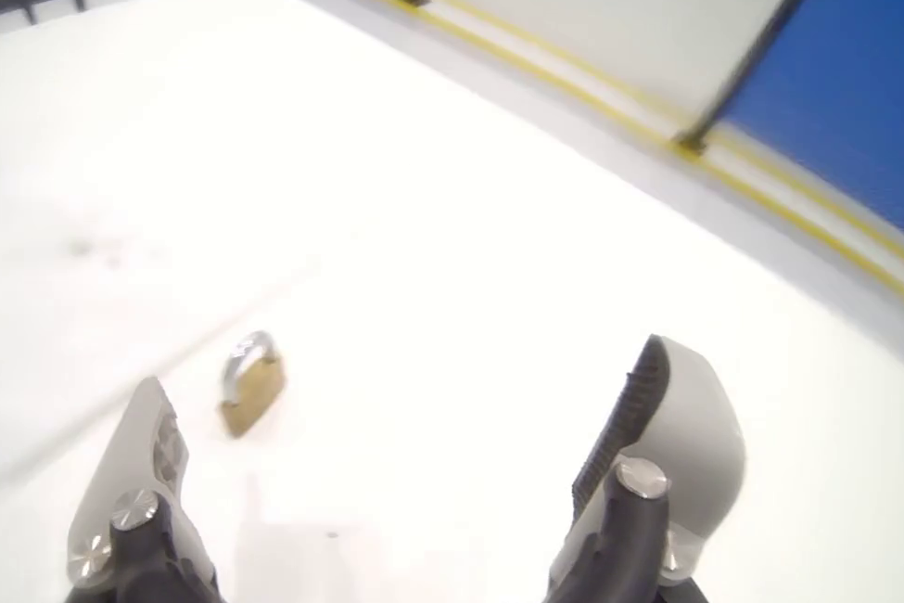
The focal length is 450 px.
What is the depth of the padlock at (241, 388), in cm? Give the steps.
Actual span ≈ 4.2 cm
Endpoints: (221, 414), (275, 349)
Apparent span = √((275 − 221)² + (414 − 349)²) = 85 px
Distance from the camera = focal length × actual span / apparent span = 450 × 4.2 / 85 = 22.2 cm
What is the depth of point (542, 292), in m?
0.341
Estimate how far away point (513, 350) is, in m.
0.309
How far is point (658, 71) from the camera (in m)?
1.710
